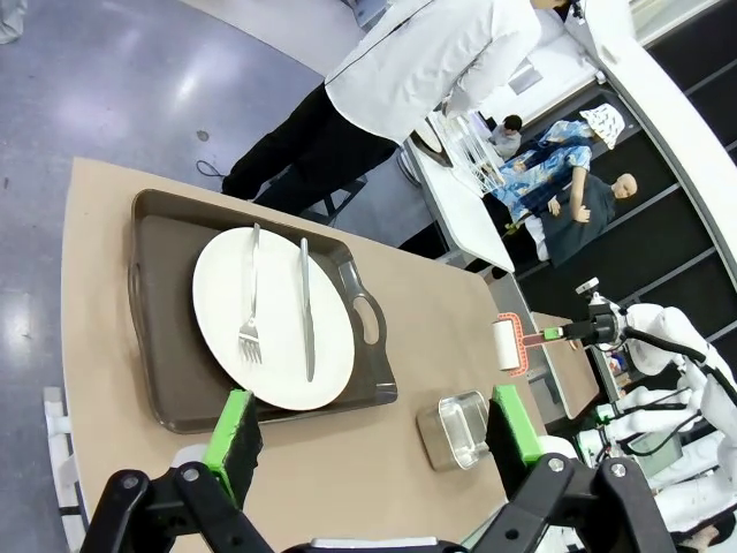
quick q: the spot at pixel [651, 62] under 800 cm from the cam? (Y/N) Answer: Y
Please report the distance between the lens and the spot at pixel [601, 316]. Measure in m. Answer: 0.822 m
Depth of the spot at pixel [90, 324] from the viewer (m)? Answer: 0.345 m
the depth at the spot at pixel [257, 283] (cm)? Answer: 52.4 cm
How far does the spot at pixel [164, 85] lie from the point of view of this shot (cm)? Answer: 161.6 cm
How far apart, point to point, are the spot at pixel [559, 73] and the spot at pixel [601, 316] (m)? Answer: 4.485 m
